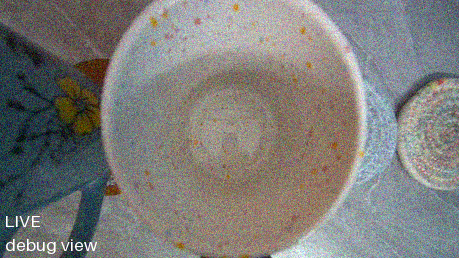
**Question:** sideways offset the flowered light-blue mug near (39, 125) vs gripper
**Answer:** 6.6 cm left

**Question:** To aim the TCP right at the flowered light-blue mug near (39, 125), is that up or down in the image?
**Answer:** Up

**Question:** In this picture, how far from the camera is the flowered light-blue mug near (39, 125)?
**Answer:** 5.7 cm

